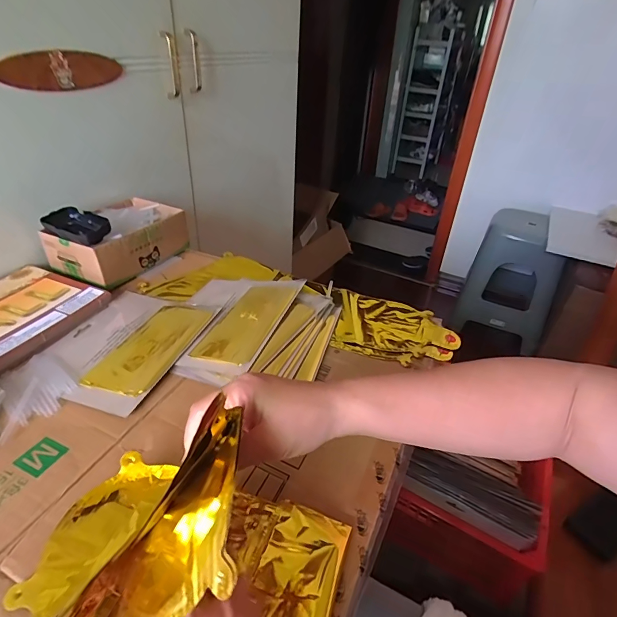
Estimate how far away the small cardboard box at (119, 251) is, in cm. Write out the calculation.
Edges: (51, 268), (186, 220)
Actual size: about 23.6 cm
Apparent size = sqrt((186 - 51)^2 + (268 - 220)^2) = 143 px
Focal length: about 390 px
Distance from the camera = focal length * actual size / apparent size = 390 * 23.6 / 143 = 64.4 cm
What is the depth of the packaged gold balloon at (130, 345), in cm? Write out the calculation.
Edges: (61, 396), (220, 309)
Actual size: about 22.2 cm
Apparent size = sqrt((220 - 61)^2 + (396 - 309)^2) = 181 px
Distance from the camera = focal length * actual size / apparent size = 390 * 22.2 / 181 = 47.8 cm
